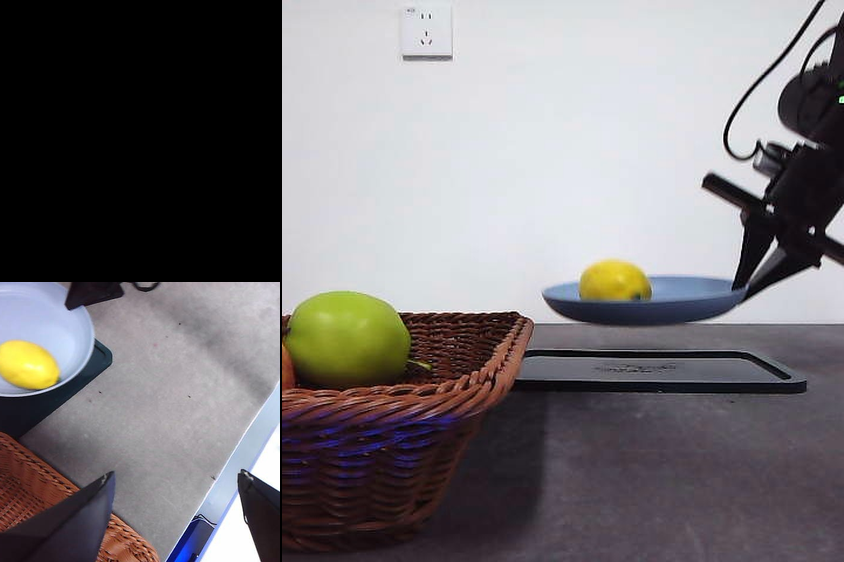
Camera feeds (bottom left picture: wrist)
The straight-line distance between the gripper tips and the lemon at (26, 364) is 322 millimeters.
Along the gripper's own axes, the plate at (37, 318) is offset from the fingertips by 213 millimeters to the left, 80 millimeters up and 327 millimeters forward.
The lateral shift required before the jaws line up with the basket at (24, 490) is 213 millimeters to the left.
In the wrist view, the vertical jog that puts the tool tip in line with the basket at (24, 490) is 146 millimeters down.
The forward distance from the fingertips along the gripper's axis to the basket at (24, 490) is 207 millimeters.
